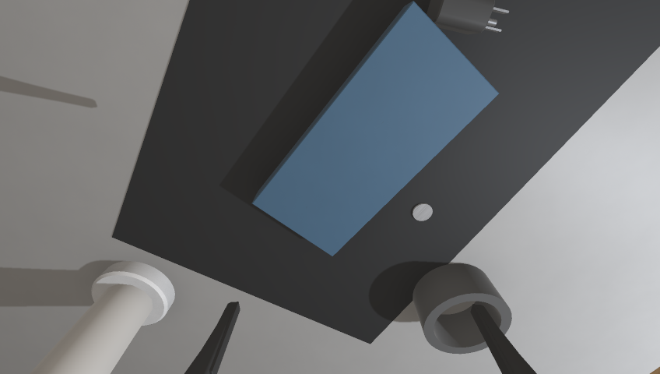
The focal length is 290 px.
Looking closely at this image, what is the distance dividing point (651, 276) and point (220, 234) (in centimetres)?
53.7

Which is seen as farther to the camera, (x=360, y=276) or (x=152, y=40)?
(x=360, y=276)

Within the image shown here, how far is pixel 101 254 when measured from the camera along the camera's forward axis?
34.3 centimetres

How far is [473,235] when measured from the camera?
33.2 cm

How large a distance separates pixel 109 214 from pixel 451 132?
0.37 metres

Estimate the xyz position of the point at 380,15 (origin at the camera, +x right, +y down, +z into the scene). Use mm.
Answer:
(43, -143, 238)

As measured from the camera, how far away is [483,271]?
356 mm

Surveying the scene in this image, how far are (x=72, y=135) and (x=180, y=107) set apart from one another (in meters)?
0.12

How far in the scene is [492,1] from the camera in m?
0.21

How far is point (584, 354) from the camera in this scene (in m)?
0.42

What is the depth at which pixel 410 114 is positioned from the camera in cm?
24.5

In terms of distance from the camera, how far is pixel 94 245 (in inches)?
13.30

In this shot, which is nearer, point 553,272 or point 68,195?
point 68,195

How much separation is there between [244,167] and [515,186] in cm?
28.8

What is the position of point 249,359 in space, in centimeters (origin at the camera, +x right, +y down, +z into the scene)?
(-12.0, 25.7, 42.6)

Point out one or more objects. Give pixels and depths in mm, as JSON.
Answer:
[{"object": "box", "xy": [376, 132], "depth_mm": 251}, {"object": "coin", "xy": [422, 212], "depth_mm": 316}, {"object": "charger", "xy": [464, 15], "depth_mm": 210}]

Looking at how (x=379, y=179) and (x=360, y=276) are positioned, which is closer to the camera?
(x=379, y=179)

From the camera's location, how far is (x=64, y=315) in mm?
386
